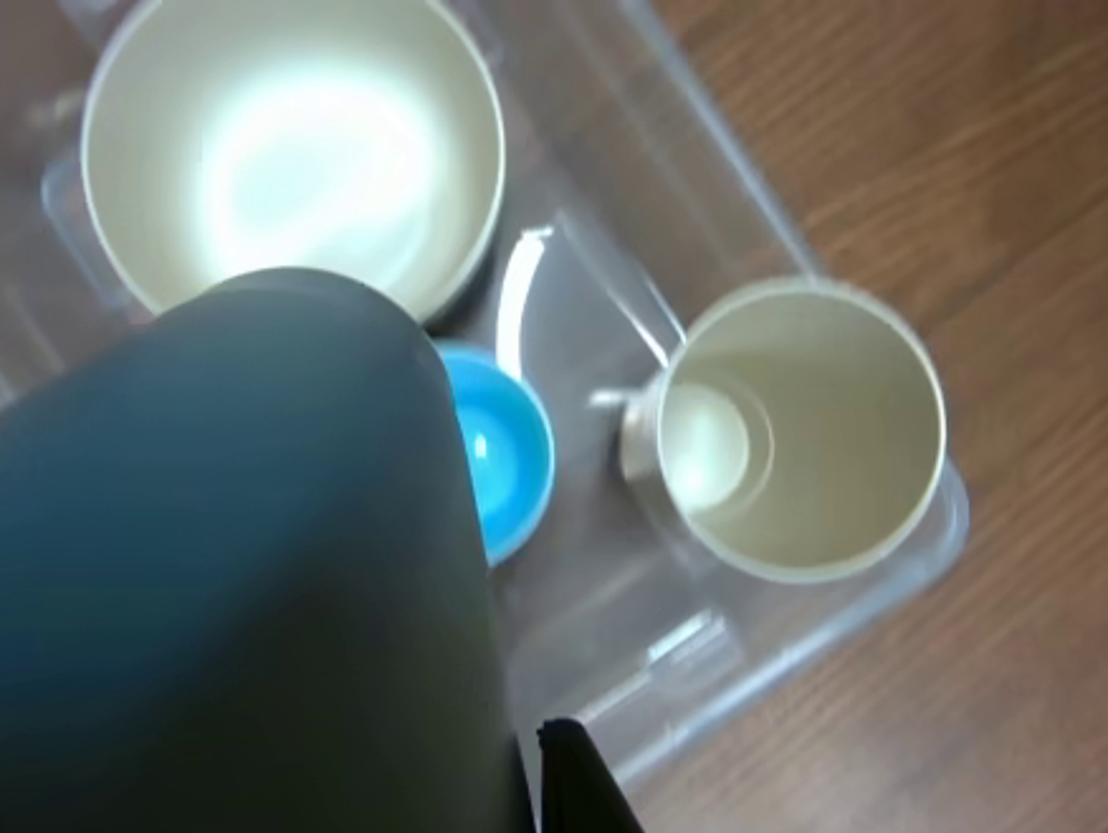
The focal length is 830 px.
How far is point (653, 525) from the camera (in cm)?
42.4
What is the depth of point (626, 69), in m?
0.31
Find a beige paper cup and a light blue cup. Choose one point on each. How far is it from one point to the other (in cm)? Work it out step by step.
Beige paper cup: pixel (810, 413), depth ≈ 32.8 cm
Light blue cup: pixel (507, 431), depth ≈ 27.9 cm
Offset in the image plane ≈ 12.0 cm
Depth offset = 32.8 - 27.9 = 4.9 cm
Straight-line distance = sqrt(offset in the image plane^2 + depth offset^2) = sqrt(12.0^2 + 4.9^2) = 13.0 cm
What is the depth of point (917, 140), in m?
0.43
